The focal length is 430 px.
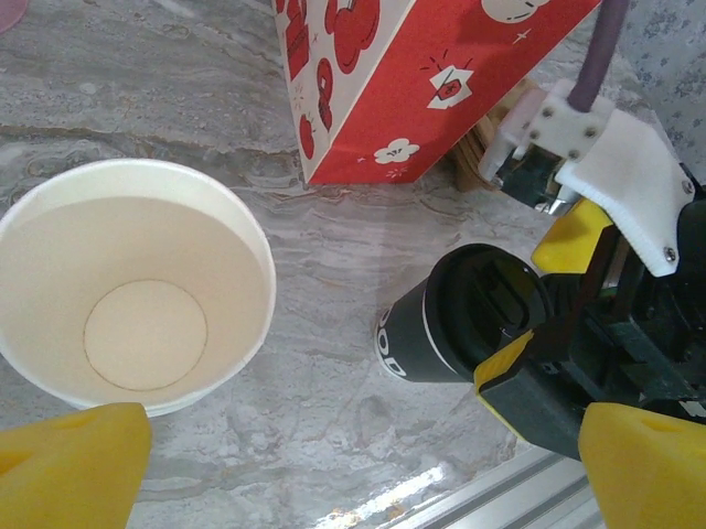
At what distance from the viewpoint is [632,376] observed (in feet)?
0.513

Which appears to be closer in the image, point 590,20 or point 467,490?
point 467,490

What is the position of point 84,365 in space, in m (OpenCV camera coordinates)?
(-0.132, 0.048, 0.207)

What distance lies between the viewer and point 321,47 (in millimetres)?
310

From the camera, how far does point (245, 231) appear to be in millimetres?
171

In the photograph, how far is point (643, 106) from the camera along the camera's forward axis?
649 millimetres

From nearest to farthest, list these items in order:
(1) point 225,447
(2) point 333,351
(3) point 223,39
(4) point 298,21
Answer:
(1) point 225,447 → (2) point 333,351 → (4) point 298,21 → (3) point 223,39

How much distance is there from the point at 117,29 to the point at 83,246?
0.262 metres

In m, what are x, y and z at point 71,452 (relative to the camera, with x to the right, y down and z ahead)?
(-0.047, 0.031, 0.070)

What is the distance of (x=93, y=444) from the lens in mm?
76

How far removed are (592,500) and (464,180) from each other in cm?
31.4

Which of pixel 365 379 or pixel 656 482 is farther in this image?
pixel 365 379

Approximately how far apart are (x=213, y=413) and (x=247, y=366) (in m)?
0.037

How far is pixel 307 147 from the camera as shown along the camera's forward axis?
14.11 inches

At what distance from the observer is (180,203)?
175mm

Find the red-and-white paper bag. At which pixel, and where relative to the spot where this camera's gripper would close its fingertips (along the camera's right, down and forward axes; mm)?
[408,77], offset (30, -150, 171)

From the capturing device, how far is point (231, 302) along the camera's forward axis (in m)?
0.211

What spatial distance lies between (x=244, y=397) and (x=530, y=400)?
0.641 feet
